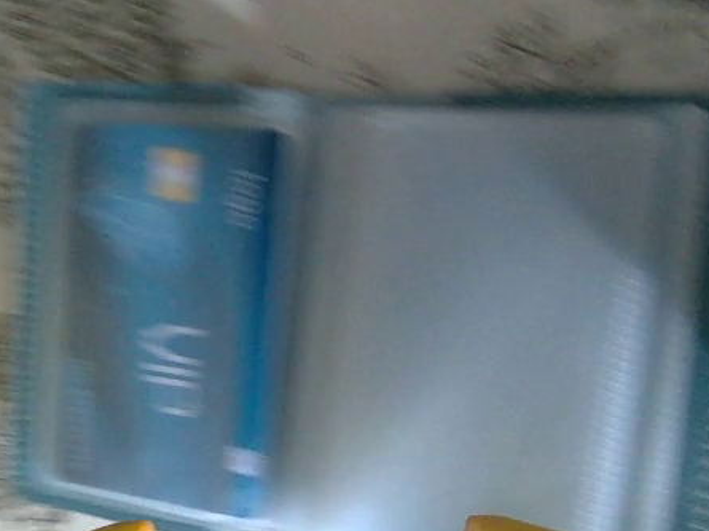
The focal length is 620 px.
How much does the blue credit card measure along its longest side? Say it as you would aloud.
Eighty-six millimetres.
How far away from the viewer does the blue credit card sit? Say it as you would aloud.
One hundred thirty-nine millimetres.
